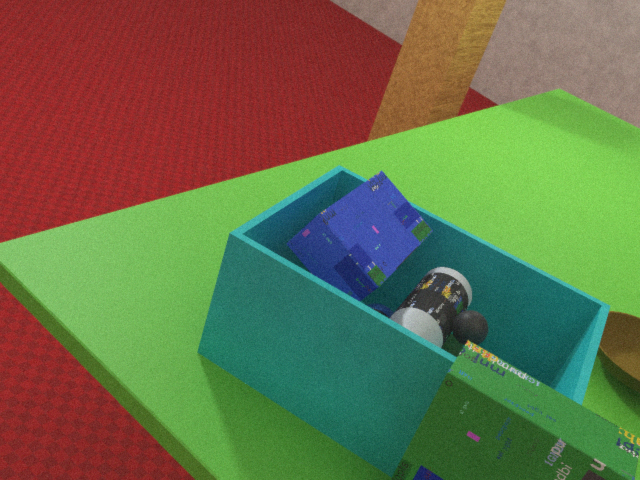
Question: What's the distance to the box at 361,237 from the camera position?
Answer: about 0.77 m

Question: Which is at a greater distance from the camera, the point at 36,17 or the ball at 470,327?
Answer: the point at 36,17

Question: Range to the point at 337,278?
Answer: about 0.76 m

Question: Which one is more distant from the lens: the point at 422,255 or the point at 156,426?
Answer: the point at 422,255

Question: The point at 52,443 vs the point at 393,235, which is nearer the lens?
Answer: the point at 393,235

